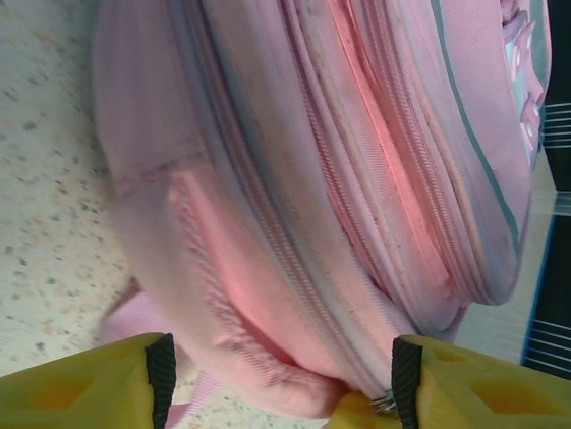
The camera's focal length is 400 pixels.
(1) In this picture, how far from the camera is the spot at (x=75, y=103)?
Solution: 6.2 inches
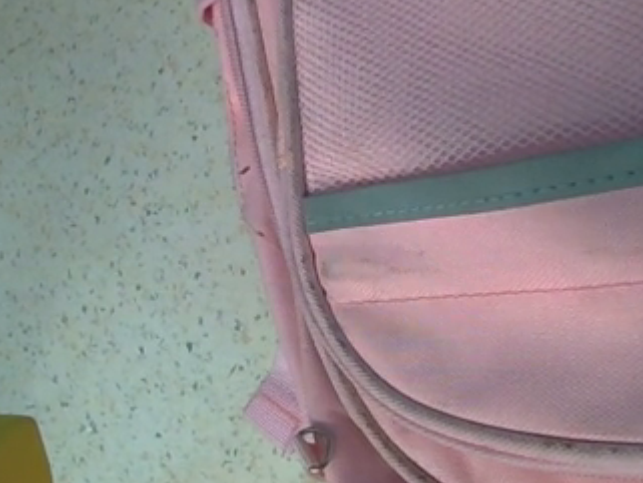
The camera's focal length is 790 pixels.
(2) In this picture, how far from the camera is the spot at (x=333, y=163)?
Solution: 7.7 inches
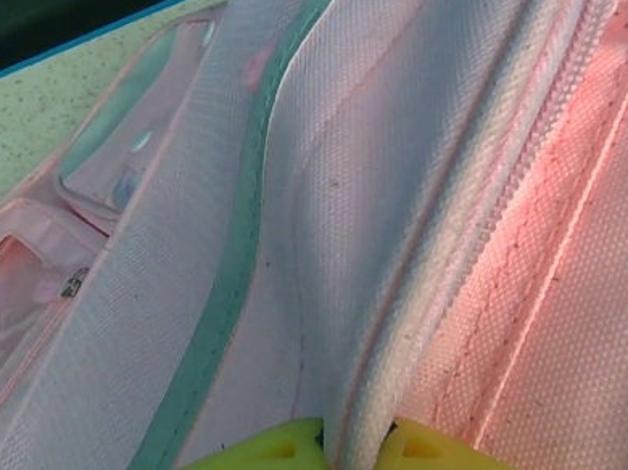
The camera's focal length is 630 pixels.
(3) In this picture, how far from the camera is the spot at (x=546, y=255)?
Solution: 3.7 inches
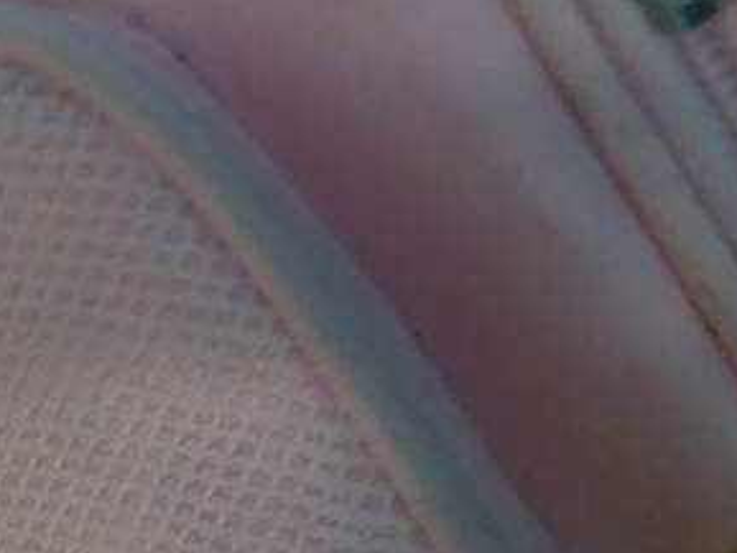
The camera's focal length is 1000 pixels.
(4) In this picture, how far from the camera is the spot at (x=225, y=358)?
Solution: 3.1 inches
